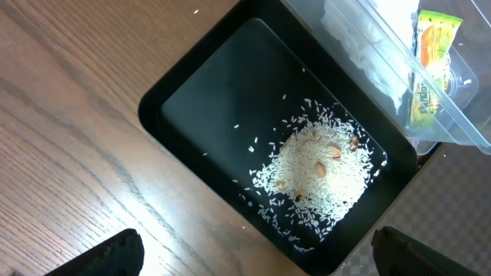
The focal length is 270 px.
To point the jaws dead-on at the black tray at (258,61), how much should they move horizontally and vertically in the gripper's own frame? right 0.1 inches / up 1.1 inches
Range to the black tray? 12.1 inches
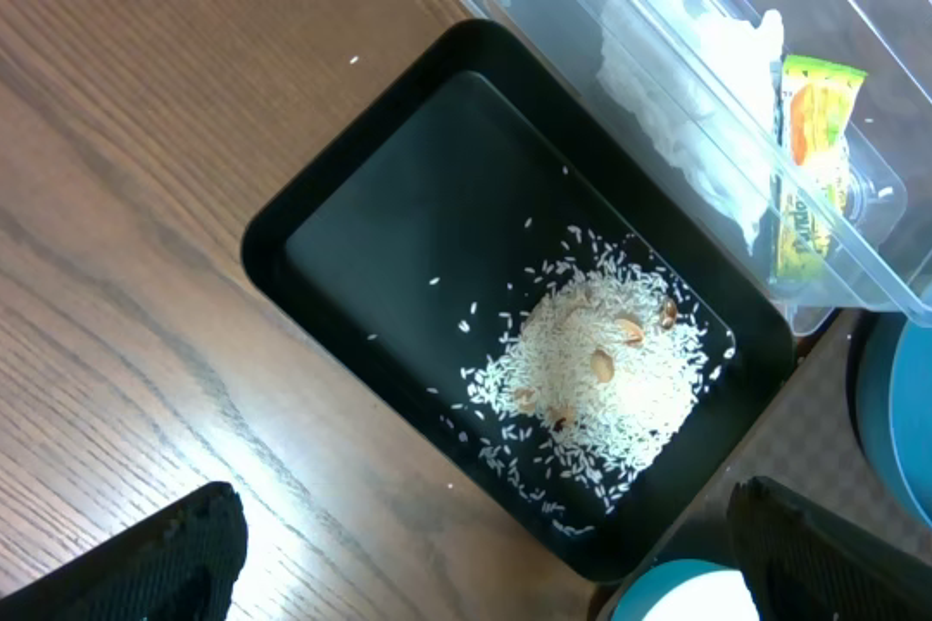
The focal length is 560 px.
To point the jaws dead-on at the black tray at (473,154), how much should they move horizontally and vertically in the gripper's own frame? left 0.2 inches / up 0.4 inches
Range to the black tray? 13.1 inches
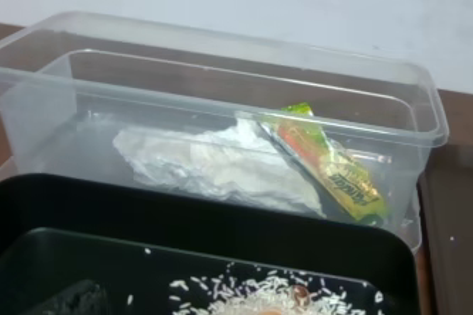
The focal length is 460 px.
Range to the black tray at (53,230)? 12.5 inches
